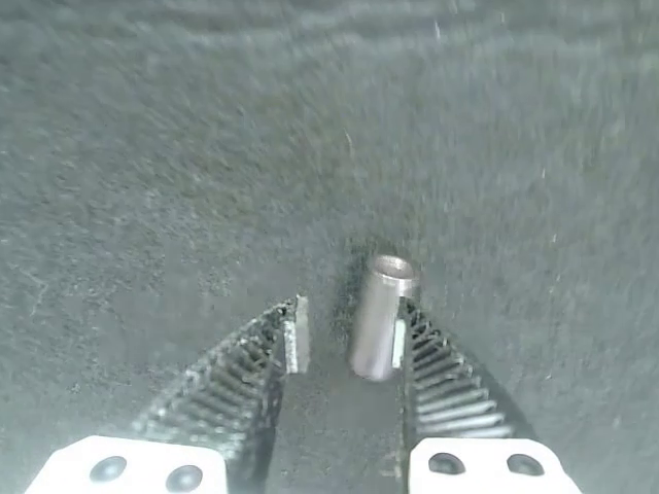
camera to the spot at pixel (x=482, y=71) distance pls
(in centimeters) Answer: 12.8 centimeters
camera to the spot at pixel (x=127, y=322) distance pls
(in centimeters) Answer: 16.5 centimeters
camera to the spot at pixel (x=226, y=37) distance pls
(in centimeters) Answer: 12.9 centimeters
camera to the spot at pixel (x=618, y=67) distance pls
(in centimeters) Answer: 12.6 centimeters
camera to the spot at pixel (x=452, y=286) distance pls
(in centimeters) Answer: 15.3 centimeters
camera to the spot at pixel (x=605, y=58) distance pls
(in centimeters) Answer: 12.5 centimeters
